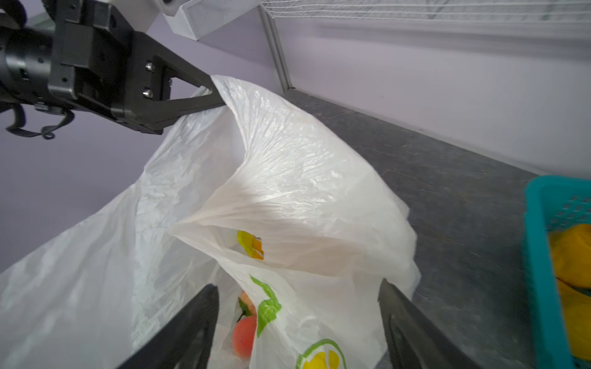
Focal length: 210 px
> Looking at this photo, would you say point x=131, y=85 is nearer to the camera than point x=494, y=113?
Yes.
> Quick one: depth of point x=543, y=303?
8.0 inches.
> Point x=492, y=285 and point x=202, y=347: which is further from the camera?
Point x=492, y=285.
